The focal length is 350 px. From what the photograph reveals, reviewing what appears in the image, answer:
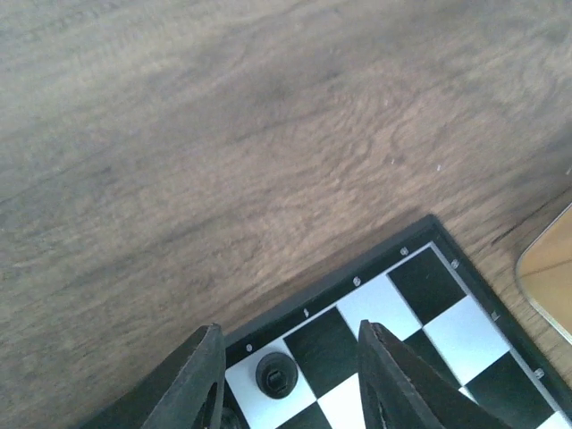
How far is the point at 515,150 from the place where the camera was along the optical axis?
23.7 cm

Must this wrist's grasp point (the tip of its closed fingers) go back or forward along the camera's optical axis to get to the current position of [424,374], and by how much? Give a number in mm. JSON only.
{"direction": "back", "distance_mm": 31}

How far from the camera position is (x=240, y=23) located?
10.70 inches

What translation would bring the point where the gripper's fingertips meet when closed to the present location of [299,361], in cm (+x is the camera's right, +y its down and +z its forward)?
(0.4, 3.4, 7.2)

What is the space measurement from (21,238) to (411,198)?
9.23 inches

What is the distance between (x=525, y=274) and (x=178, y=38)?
0.283 metres

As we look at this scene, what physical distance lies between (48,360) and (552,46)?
1.326 ft

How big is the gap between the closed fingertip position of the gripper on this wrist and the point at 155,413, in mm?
47

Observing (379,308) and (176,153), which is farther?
(176,153)

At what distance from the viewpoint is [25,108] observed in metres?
0.235

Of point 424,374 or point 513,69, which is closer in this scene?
point 424,374

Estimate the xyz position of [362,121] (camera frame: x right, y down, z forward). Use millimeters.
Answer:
(50, -66, 241)

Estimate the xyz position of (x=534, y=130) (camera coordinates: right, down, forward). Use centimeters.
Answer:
(17.3, -6.2, 24.4)

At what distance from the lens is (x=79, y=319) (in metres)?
0.186

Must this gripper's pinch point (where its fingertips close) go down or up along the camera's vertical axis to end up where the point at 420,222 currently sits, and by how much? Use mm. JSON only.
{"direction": "up", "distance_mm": 32}

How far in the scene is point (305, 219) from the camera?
0.212 metres

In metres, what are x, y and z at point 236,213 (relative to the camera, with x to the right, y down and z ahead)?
(-0.032, -0.003, 0.212)

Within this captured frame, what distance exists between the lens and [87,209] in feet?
0.687

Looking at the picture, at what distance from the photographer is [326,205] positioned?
0.710 feet

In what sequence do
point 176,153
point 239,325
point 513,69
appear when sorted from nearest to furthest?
point 239,325 → point 176,153 → point 513,69

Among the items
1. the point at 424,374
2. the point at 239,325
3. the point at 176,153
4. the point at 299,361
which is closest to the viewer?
the point at 424,374

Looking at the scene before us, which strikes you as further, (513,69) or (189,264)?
(513,69)

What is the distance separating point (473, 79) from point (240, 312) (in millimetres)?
235

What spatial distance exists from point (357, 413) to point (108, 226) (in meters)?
0.168

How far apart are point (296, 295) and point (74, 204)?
145 millimetres

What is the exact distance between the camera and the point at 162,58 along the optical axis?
25.6 centimetres

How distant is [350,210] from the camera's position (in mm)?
216
